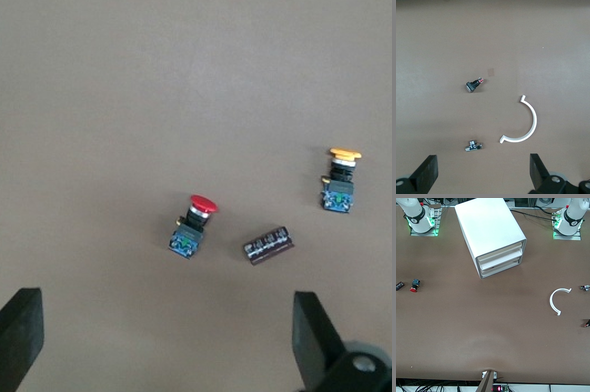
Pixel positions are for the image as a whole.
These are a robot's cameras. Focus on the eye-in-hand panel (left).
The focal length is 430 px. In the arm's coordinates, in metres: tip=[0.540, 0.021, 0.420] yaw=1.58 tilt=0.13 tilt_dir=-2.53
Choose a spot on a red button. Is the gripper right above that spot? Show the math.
Red button: at (193, 223)
Spot straight below the gripper: (213, 186)
Offset right in the picture ≈ -0.025 m
Offset up in the picture ≈ -0.047 m
Picture right, in the arm's axes = (cos(yaw), sin(yaw)) = (cos(1.58), sin(1.58)) = (-0.009, 1.000)
Picture up, in the arm's axes = (-sin(yaw), cos(yaw)) = (-1.000, -0.009)
Move = offset right * picture right + offset up * picture up = -0.025 * (-0.009, 1.000) + (-0.047) * (-1.000, -0.009) = (0.047, -0.025) m
New position = tip + move = (0.540, 0.021) + (0.047, -0.025) = (0.587, -0.004) m
Distance to move = sqrt(0.047^2 + (-0.025)^2) = 0.053 m
Lined up (within 0.02 m)? 0.053 >= 0.02, so no
